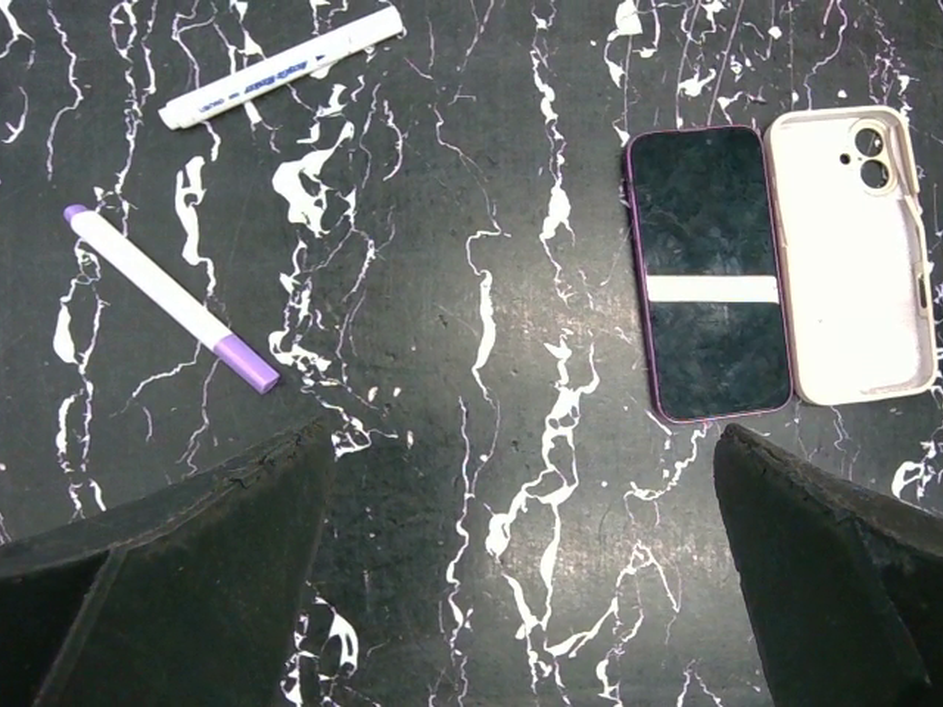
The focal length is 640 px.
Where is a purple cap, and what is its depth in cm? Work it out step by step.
Position in the image: (246, 363)
Opposite edges: (221, 341), (272, 386)
Size in the image = √((272 - 221)² + (386 - 341)²) = 68 px
Physical size ≈ 3.1 cm
Distance = focal length × physical size / size in the image = 640 × 3.1 / 68 = 29.2 cm
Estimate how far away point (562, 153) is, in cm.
32.2
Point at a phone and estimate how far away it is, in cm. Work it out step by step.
Position in the image: (702, 271)
Opposite edges: (639, 281), (775, 264)
Size in the image = √((775 - 639)² + (281 - 264)²) = 137 px
Physical size ≈ 7.1 cm
Distance = focal length × physical size / size in the image = 640 × 7.1 / 137 = 33.2 cm
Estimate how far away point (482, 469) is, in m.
0.31
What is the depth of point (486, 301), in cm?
31.6
